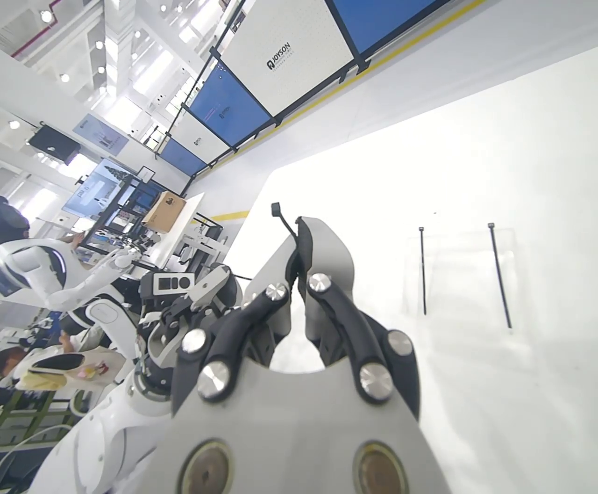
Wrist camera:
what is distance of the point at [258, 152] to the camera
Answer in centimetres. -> 274.5cm
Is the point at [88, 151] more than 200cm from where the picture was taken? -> yes
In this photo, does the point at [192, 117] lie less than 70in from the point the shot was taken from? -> no
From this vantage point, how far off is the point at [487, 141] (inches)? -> 11.4in
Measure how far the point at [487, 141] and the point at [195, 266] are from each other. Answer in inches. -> 84.0in
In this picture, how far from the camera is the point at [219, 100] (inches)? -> 112.0in
